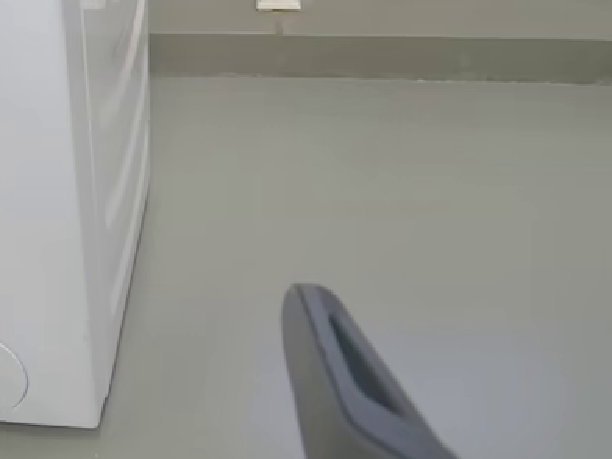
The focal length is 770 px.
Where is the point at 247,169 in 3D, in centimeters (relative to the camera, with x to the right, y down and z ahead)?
(-7.2, -7.5, 97.6)

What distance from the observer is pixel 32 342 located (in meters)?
0.535

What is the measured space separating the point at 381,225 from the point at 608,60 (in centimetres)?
53.3

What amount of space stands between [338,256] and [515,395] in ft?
0.721

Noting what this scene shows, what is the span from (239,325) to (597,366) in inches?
11.90

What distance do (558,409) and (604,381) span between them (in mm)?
58

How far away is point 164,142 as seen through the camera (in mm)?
1010

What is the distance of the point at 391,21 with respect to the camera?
1.244 meters

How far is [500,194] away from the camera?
97.4 cm

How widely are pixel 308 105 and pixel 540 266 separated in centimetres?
40.4

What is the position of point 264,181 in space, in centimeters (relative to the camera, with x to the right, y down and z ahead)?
(-5.0, -5.8, 95.5)

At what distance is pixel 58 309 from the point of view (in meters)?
0.517

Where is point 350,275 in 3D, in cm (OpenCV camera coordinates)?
(4.1, 4.4, 82.1)

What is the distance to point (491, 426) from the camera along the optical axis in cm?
68.3

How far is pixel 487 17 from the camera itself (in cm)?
126.6

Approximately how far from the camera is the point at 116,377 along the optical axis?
67.2cm

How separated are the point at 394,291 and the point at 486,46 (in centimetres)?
54.8

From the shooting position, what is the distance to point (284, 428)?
0.653 meters
